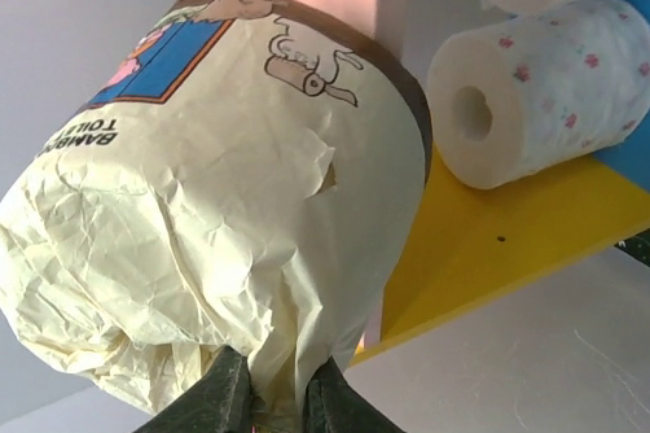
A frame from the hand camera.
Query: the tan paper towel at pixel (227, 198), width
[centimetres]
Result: 9
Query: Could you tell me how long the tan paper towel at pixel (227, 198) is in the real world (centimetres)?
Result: 13
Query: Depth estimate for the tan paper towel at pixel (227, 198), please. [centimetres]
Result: 11
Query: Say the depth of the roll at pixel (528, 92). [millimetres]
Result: 316
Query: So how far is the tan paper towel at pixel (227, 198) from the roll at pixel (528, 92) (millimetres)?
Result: 284
